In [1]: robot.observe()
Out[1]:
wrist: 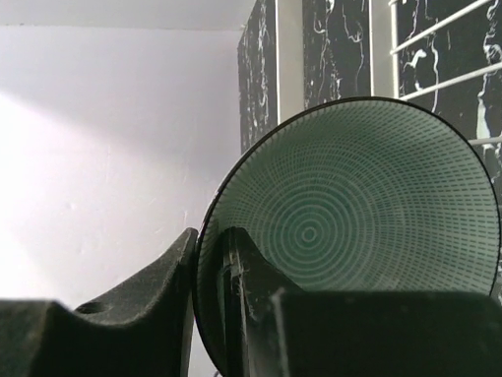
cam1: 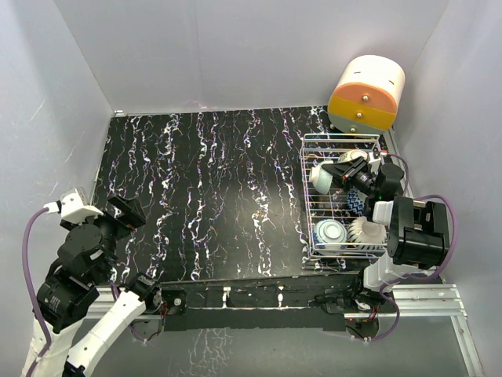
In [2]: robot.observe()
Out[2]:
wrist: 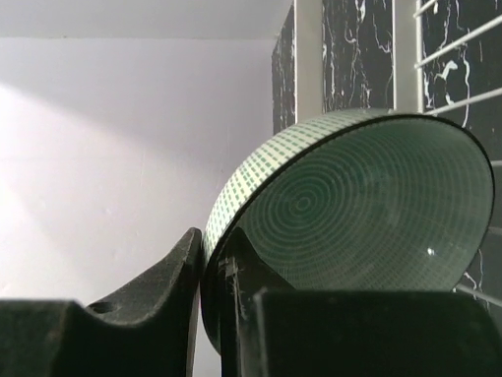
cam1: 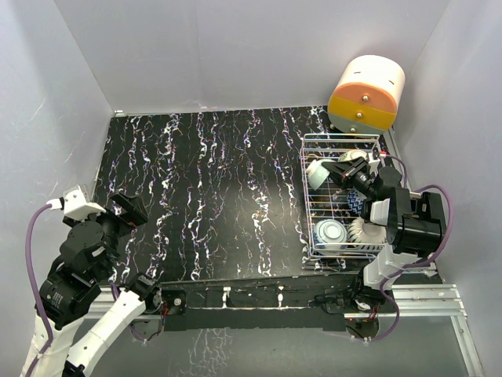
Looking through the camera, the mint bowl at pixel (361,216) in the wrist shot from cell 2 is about 18 centimetres away.
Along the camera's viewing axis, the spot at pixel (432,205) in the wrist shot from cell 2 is 16 centimetres out.
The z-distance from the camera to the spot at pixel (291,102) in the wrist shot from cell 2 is 74 centimetres.
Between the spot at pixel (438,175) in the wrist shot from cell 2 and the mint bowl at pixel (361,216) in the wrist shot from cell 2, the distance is 4 centimetres.
